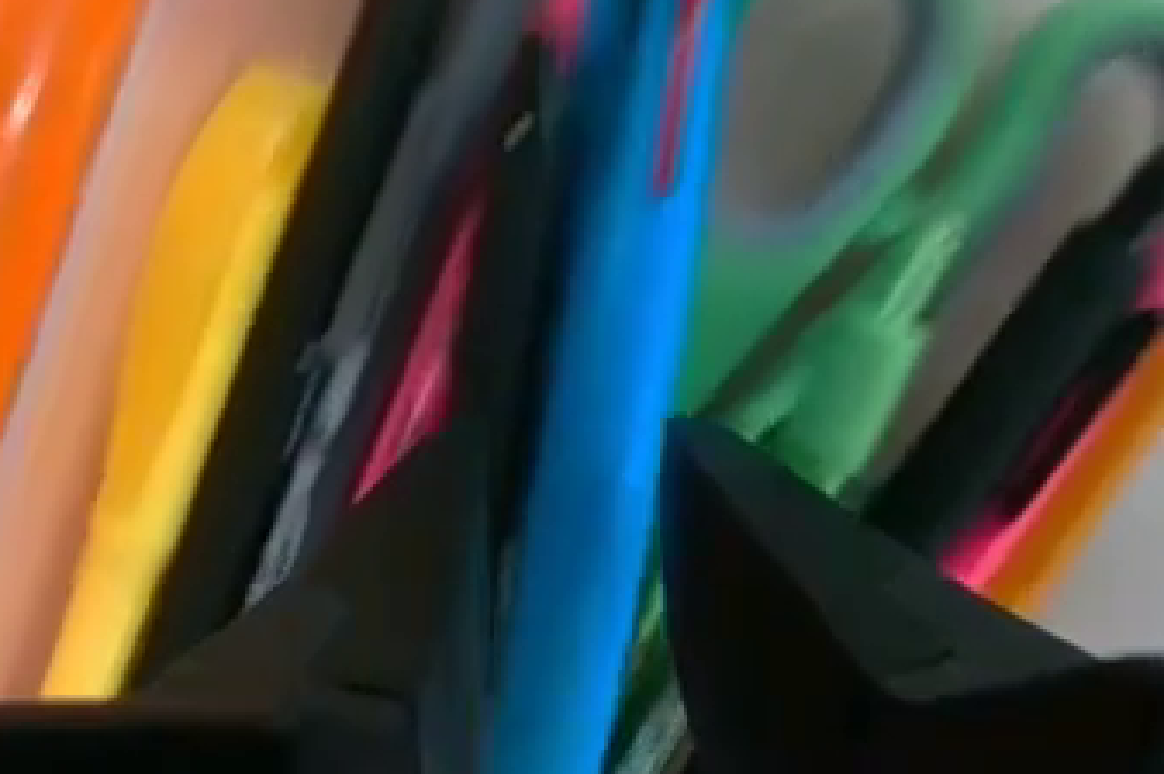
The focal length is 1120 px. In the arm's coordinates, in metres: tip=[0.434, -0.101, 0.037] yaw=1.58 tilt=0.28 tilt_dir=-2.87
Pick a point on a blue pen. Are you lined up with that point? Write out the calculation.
Blue pen: pixel (630, 236)
Going straight down, the gripper lands at: (566, 458)
Offset right in the image ≈ 0.006 m
Offset up in the image ≈ 0.022 m
Image right, in the arm's axes = (cos(yaw), sin(yaw)) = (cos(1.58), sin(1.58)) = (-0.009, 1.000)
Image up, in the arm's axes = (-sin(yaw), cos(yaw)) = (-1.000, -0.009)
Move = offset right × image right + offset up × image up = 0.006 × (-0.009, 1.000) + 0.022 × (-1.000, -0.009) = (-0.022, 0.006) m
Target = tip + move = (0.434, -0.101) + (-0.022, 0.006) = (0.412, -0.095) m
Length of the move = √((-0.022)² + 0.006²) = 0.023 m
Lined up (within 0.02 m)? 0.023 ≥ 0.02, so no
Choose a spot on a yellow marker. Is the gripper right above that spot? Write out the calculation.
Yellow marker: pixel (181, 367)
Going straight down, the gripper lands at: (566, 458)
Offset right in the image ≈ -0.045 m
Offset up in the image ≈ 0.004 m
Image right, in the arm's axes = (cos(yaw), sin(yaw)) = (cos(1.58), sin(1.58)) = (-0.009, 1.000)
Image up, in the arm's axes = (-sin(yaw), cos(yaw)) = (-1.000, -0.009)
Move = offset right × image right + offset up × image up = -0.045 × (-0.009, 1.000) + 0.004 × (-1.000, -0.009) = (-0.004, -0.045) m
Target = tip + move = (0.434, -0.101) + (-0.004, -0.045) = (0.430, -0.146) m
Length of the move = √((-0.004)² + (-0.045)²) = 0.045 m
Lined up (within 0.02 m)? 0.045 ≥ 0.02, so no
